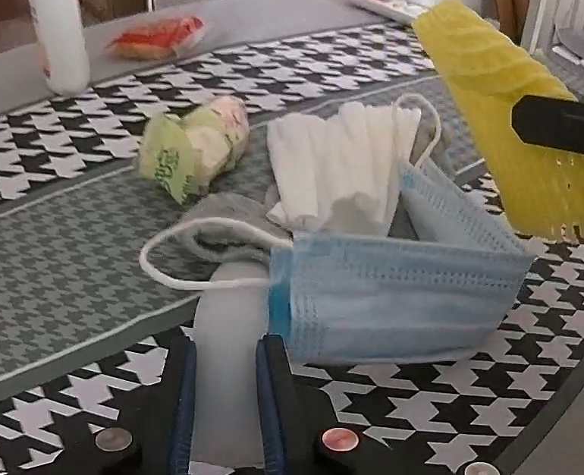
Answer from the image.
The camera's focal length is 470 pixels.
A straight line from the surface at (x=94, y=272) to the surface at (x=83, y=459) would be 13.6 centimeters long.
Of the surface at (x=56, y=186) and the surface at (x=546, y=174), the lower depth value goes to the surface at (x=546, y=174).
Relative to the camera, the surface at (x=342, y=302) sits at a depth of 14.7 centimeters.
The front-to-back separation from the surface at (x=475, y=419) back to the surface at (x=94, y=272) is 3.7 centimeters.
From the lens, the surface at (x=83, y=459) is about 6.9 centimeters away.
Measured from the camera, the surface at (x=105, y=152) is 26.1 centimeters away.
